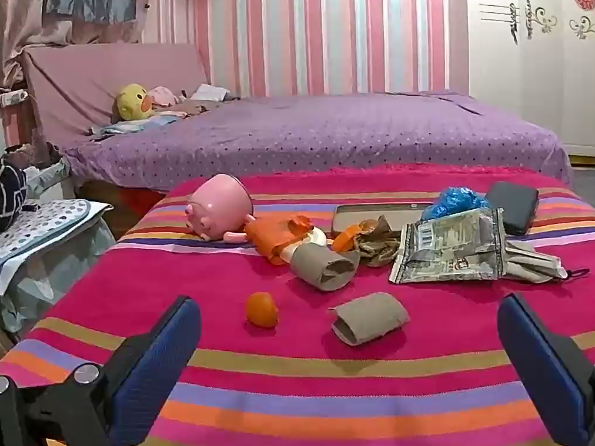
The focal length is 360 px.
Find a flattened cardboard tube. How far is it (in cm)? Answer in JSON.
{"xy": [369, 317], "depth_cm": 27.7}
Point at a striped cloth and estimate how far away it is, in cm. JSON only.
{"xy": [347, 388], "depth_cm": 23.7}
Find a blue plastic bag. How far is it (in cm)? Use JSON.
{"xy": [456, 200], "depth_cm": 44.1}
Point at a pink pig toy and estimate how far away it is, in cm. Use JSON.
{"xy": [224, 208], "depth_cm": 44.2}
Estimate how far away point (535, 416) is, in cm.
19.3
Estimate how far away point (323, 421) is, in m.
0.21
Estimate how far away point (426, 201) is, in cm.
54.4
